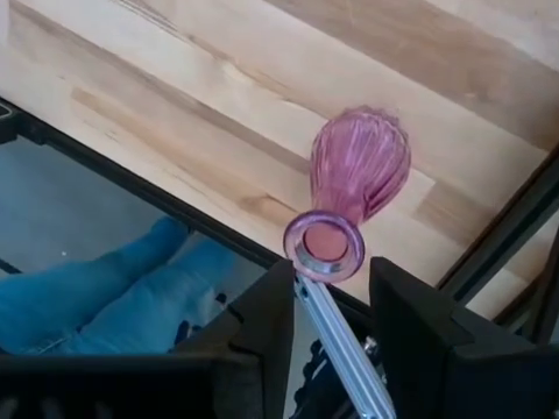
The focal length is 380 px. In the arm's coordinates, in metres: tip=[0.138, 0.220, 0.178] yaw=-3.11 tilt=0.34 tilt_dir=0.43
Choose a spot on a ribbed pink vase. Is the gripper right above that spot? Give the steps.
Ribbed pink vase: at (360, 162)
Spot straight below the gripper: (391, 130)
Gap right in the image: about -0.013 m
Gap up in the image: about -0.013 m
Image right, in the arm's axes = (cos(yaw), sin(yaw)) = (cos(-3.11), sin(-3.11)) = (-1.000, -0.032)
Image up, in the arm's axes = (-sin(yaw), cos(yaw)) = (0.032, -1.000)
Move = gap right * image right + gap up * image up = -0.013 * (-1.000, -0.032) + (-0.013) * (0.032, -1.000) = (0.013, 0.013) m
New position = tip + move = (0.138, 0.220) + (0.013, 0.013) = (0.151, 0.233) m
Length of the move = sqrt(0.013^2 + 0.013^2) = 0.018 m
Lined up (within 0.02 m)? 0.018 < 0.02, so yes
